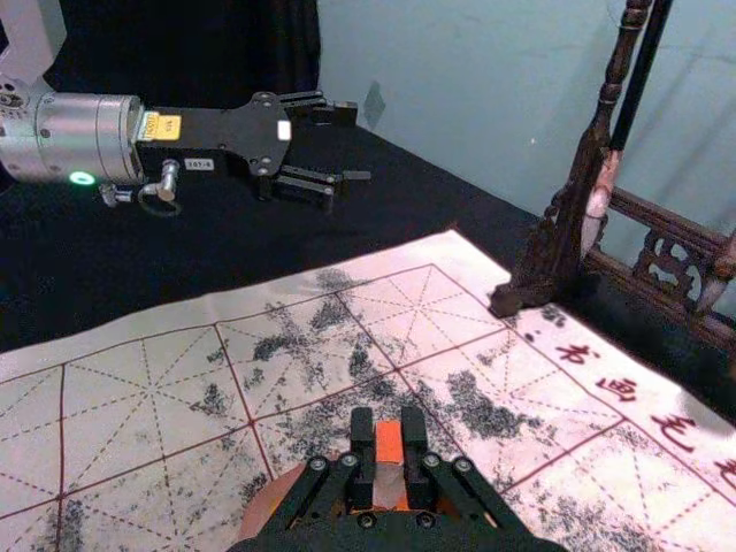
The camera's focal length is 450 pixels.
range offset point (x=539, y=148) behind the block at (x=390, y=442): 32.4 cm
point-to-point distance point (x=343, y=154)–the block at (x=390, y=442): 56.5 cm
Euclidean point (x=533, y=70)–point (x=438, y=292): 26.2 cm
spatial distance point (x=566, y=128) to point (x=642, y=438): 30.4 cm
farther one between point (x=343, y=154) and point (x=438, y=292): point (x=343, y=154)
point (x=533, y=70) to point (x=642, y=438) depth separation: 20.4 cm
